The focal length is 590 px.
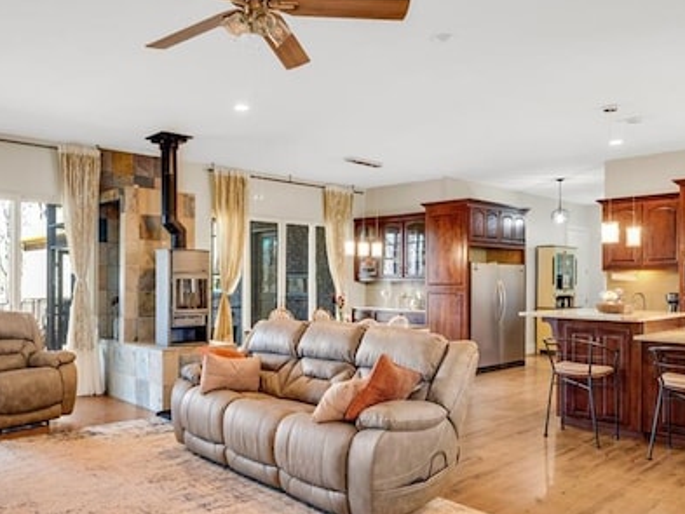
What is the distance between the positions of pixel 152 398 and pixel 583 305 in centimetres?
900

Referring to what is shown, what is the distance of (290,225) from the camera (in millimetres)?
9008

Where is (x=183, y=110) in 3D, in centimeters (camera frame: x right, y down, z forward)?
(-145, -133, 522)

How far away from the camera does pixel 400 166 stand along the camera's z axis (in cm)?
818

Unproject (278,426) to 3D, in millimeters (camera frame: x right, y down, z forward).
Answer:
(-392, 1012, 3458)

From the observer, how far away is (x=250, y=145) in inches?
263

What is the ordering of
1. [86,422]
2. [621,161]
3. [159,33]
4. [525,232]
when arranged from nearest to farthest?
[159,33]
[86,422]
[621,161]
[525,232]

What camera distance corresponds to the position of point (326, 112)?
5461mm

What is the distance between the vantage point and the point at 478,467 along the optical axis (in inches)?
167

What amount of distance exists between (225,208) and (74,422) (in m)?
3.70

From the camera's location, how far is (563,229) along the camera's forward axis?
1157cm

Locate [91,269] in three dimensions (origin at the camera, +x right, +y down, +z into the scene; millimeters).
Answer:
(-2826, 135, 6270)

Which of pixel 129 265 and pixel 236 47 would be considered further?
pixel 129 265

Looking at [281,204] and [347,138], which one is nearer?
[347,138]

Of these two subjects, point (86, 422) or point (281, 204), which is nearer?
point (86, 422)

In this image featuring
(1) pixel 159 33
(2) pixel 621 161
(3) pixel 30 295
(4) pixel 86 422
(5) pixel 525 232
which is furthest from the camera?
(5) pixel 525 232

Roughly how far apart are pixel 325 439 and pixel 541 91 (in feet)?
11.2

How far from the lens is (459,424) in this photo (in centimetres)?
359

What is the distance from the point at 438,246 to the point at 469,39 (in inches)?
204

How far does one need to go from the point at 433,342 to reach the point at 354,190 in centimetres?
651

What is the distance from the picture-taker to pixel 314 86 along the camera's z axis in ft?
15.4

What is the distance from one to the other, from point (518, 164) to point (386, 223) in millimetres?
2362

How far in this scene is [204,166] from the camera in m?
7.69
